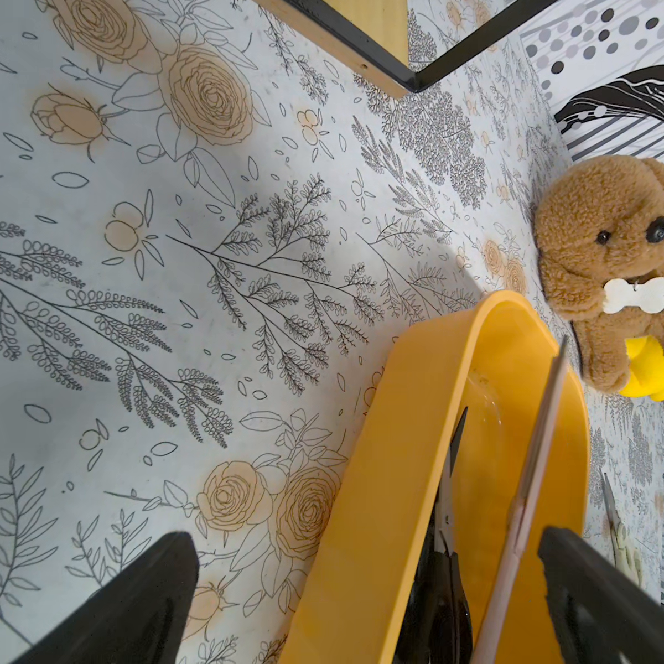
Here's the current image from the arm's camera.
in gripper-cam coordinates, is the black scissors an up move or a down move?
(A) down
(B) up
(A)
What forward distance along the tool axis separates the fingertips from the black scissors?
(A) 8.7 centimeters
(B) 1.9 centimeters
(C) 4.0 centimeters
(C)
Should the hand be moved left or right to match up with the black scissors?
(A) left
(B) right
(B)
